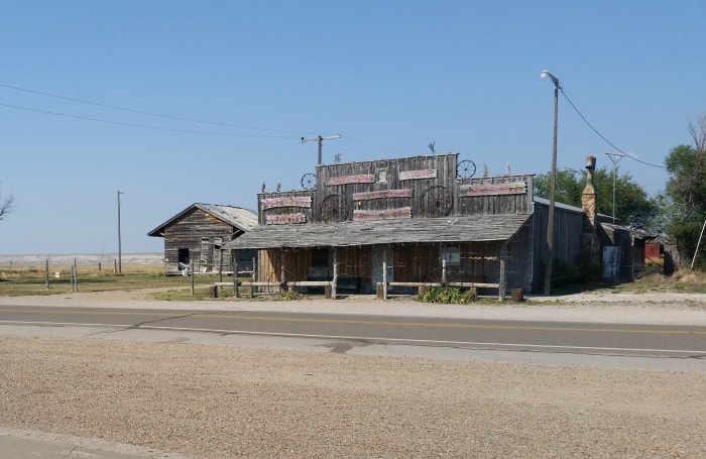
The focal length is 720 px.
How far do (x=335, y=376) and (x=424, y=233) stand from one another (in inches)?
729

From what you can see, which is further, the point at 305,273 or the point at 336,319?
the point at 305,273

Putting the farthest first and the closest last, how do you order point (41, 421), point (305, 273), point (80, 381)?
point (305, 273) > point (80, 381) > point (41, 421)

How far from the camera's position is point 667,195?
148ft

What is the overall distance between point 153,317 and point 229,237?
95.9 ft

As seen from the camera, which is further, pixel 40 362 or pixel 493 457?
pixel 40 362

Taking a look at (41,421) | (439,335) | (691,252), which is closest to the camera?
(41,421)

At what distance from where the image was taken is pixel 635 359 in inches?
461

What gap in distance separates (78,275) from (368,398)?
190 feet

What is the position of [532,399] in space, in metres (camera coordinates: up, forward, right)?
(-2.02, 8.54, 2.12)

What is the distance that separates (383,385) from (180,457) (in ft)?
12.2

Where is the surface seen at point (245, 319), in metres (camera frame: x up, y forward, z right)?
(-2.47, 19.91, -2.96)

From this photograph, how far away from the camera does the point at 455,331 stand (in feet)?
52.9

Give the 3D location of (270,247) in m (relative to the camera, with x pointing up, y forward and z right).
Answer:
(-0.80, 31.64, -3.60)

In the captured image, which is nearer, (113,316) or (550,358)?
(550,358)

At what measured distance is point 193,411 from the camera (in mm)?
8344

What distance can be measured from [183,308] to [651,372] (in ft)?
57.1

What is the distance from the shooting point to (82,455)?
21.7 feet

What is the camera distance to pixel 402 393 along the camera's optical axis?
357 inches

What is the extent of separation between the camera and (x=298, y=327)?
57.6 ft

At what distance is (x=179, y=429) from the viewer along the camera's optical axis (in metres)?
7.52

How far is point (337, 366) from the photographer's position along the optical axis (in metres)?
11.4

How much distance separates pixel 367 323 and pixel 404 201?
13985 mm
